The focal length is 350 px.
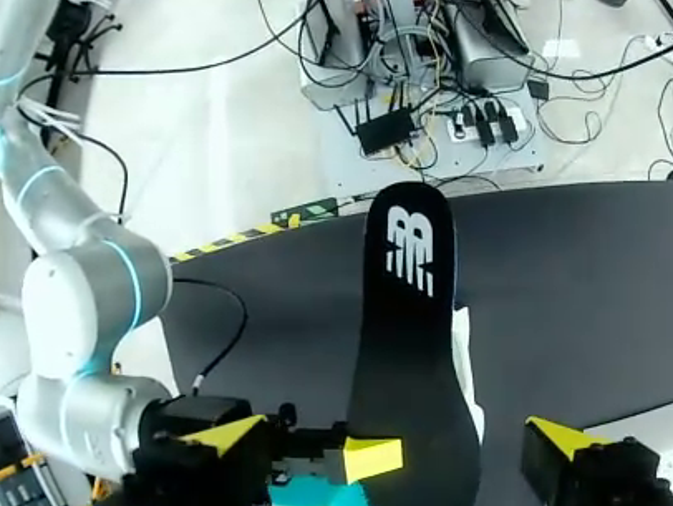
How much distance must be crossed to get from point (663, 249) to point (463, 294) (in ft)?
1.198

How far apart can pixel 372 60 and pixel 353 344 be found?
93.1 centimetres

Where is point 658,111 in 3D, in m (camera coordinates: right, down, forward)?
(1.329, -0.697, 0.932)

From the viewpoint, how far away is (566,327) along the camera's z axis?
440 millimetres

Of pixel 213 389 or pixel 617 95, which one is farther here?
pixel 617 95

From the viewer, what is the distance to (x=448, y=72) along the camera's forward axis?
1084 millimetres

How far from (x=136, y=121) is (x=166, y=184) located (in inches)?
24.52

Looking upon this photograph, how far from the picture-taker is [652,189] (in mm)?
393

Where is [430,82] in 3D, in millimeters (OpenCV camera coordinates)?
(306, -620, 1113)

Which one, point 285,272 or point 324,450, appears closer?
point 324,450

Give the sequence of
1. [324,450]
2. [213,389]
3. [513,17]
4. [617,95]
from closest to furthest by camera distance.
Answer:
[324,450] → [213,389] → [513,17] → [617,95]

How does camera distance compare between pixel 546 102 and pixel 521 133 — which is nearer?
pixel 521 133

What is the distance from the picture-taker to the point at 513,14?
887 mm

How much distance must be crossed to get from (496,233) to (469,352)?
18.8 centimetres

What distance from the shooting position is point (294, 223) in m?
1.441

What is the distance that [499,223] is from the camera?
48.2 cm

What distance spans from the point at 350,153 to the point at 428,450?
1.171m

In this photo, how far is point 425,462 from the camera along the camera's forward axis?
0.194 m

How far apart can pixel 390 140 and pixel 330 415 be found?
3.110 feet

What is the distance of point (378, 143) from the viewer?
1.203 meters

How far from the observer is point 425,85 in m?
1.121

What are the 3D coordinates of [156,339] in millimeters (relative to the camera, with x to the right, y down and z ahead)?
(-1017, 434, 1719)

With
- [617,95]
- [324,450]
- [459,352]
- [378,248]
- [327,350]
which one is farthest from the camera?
[617,95]
